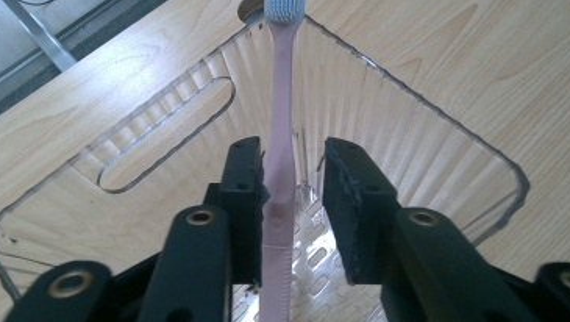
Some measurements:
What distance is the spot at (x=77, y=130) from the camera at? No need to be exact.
25cm
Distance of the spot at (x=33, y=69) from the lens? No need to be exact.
120cm
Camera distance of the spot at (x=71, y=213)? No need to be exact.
10cm
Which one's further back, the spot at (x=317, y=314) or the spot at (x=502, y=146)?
the spot at (x=502, y=146)
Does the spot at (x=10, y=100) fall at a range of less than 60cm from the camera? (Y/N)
N
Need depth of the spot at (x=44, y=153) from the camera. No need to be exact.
24cm
